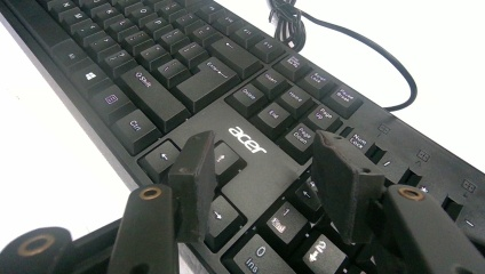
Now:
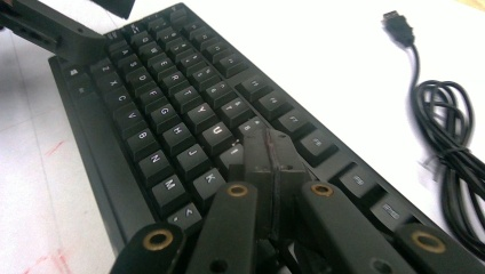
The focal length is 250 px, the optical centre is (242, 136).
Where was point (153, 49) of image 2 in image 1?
out of view
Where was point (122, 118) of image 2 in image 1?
out of view
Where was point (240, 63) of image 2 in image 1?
out of view
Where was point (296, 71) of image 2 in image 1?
out of view
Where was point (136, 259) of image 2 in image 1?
on the gripper
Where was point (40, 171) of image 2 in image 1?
out of view
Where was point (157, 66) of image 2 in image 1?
out of view
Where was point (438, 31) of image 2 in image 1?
out of view
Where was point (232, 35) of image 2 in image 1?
out of view
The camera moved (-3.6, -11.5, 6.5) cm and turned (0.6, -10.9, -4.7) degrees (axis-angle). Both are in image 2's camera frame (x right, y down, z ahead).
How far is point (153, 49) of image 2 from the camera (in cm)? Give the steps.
Same point in image 1: out of view, so can't triangulate
Depth ≈ 19.2 cm
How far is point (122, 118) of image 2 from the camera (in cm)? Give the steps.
Same point in image 1: out of view, so can't triangulate
Depth ≈ 15.5 cm
